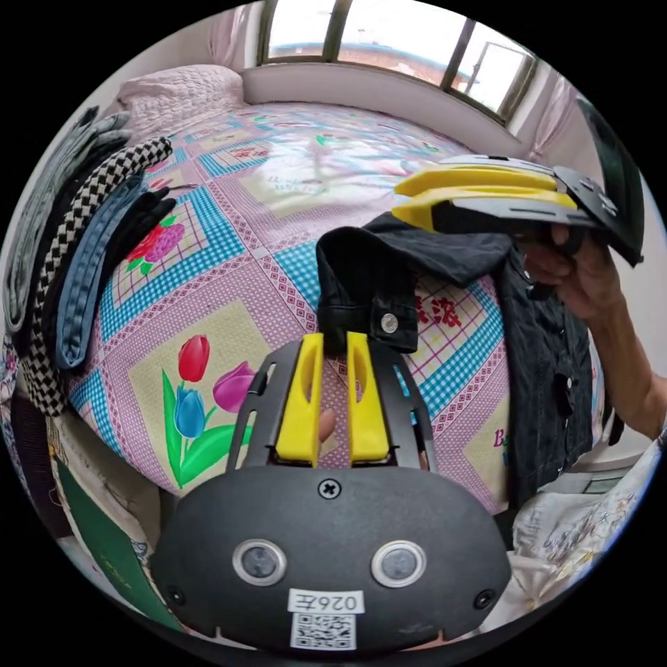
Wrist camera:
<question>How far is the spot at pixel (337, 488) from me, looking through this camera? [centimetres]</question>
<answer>About 5 centimetres from the camera.</answer>
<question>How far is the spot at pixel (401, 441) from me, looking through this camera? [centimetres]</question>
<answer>7 centimetres, roughly.</answer>
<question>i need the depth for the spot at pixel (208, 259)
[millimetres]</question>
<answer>Depth: 179 millimetres.</answer>
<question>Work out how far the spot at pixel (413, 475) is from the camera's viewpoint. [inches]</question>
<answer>Depth: 2 inches.</answer>
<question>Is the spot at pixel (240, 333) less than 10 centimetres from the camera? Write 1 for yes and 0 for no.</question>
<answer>0</answer>
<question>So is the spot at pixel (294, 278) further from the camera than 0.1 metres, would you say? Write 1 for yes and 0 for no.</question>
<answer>1</answer>
